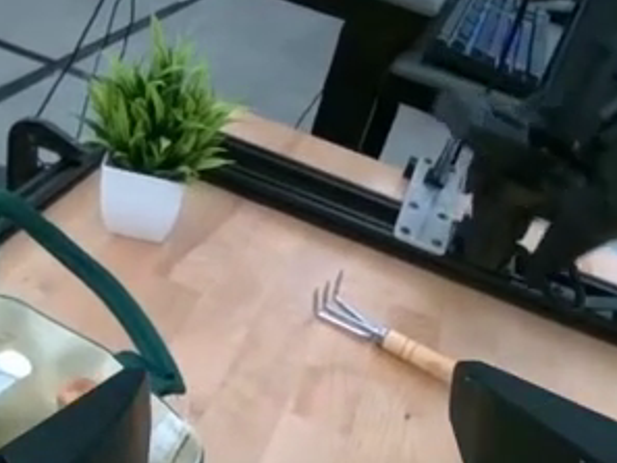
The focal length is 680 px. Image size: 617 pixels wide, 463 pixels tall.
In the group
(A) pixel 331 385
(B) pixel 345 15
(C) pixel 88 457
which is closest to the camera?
(C) pixel 88 457

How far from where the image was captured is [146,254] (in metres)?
0.54

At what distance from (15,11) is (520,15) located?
2.73 m

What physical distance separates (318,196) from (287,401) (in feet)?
0.84

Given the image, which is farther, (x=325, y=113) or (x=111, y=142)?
(x=325, y=113)

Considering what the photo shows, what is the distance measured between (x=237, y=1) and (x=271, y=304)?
366.8 centimetres

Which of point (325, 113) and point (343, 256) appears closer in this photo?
point (343, 256)

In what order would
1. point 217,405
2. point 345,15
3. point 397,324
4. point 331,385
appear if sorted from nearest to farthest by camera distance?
point 217,405 < point 331,385 < point 397,324 < point 345,15

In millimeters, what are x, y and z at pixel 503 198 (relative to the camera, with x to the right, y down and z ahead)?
(164, -27, 597)

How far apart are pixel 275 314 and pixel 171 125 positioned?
166mm

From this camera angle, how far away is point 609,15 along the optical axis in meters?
0.55

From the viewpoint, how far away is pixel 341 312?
55.2 centimetres

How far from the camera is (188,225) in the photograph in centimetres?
59.2

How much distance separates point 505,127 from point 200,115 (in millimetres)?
229

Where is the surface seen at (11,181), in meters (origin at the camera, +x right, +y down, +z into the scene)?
(-0.279, -0.047, 0.608)

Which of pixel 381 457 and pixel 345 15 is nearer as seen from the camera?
pixel 381 457

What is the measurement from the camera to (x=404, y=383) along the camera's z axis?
1.665 feet

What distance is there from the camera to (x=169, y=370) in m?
0.28

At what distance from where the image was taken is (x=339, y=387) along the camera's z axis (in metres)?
0.48

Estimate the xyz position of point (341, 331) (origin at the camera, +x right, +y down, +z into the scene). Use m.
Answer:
(0.025, 0.079, 0.537)

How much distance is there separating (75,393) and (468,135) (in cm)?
24.0

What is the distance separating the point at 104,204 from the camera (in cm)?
53.0

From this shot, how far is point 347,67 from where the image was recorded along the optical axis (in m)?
0.94
